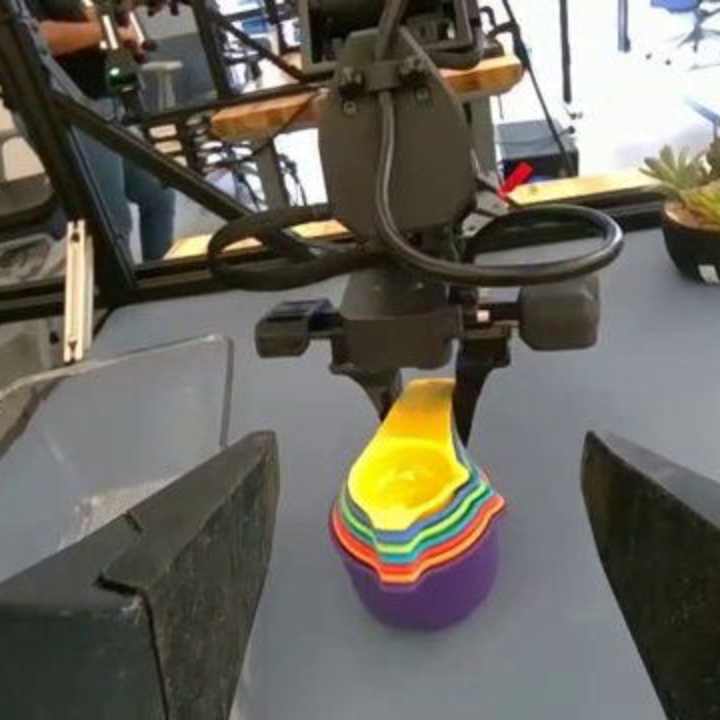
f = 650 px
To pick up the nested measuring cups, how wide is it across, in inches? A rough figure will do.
3 in
